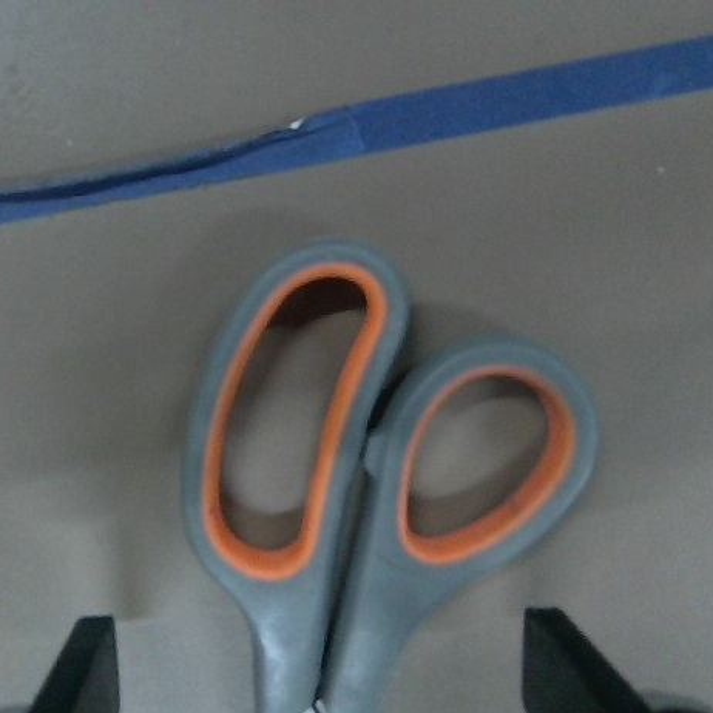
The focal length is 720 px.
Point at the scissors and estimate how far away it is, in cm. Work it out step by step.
Location: (329, 641)
Endpoints: (205, 366), (456, 588)
Span in the image = √((456 - 205)² + (588 - 366)²) = 335 px
True span ≈ 6.8 cm
Depth = focal length × true span / span in the image = 720 × 6.8 / 335 = 14.6 cm
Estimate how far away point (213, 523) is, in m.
0.14
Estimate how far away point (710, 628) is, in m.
0.16
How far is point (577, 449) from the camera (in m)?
0.14
